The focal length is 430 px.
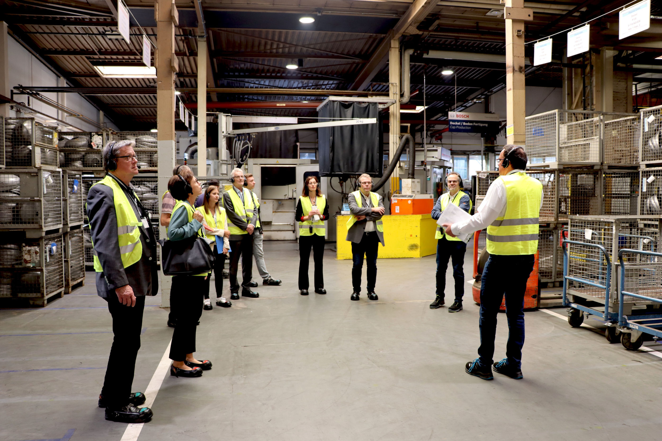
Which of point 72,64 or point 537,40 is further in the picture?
point 72,64

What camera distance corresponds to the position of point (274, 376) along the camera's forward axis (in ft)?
12.0

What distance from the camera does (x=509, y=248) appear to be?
3.44 m

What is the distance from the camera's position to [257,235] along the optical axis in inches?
285

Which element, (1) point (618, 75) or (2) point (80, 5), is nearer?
(2) point (80, 5)

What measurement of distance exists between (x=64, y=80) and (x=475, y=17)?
41.9 feet

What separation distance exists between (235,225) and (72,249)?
3.12 metres

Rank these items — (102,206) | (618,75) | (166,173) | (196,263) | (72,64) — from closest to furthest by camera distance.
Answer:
(102,206) → (196,263) → (166,173) → (618,75) → (72,64)

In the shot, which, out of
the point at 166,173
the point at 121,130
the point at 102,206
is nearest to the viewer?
the point at 102,206

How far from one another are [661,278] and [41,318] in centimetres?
750

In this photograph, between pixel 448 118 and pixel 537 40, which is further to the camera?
pixel 448 118

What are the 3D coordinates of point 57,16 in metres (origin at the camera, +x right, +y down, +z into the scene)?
(-6.12, -4.56, 9.63)

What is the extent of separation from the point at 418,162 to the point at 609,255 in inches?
495

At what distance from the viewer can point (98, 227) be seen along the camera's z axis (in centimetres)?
269

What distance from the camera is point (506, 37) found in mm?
5633

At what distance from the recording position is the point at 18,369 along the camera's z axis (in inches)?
151

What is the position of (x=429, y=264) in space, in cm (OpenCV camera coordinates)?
(222, 100, 973)

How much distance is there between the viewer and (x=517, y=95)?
18.6 feet

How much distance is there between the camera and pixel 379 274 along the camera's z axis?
334 inches

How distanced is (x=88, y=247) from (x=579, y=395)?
9.19 m

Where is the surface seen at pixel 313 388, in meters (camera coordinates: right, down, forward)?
(-0.14, 1.33, 3.40)

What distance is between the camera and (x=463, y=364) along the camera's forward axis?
12.8 ft

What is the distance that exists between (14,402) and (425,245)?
9233 millimetres
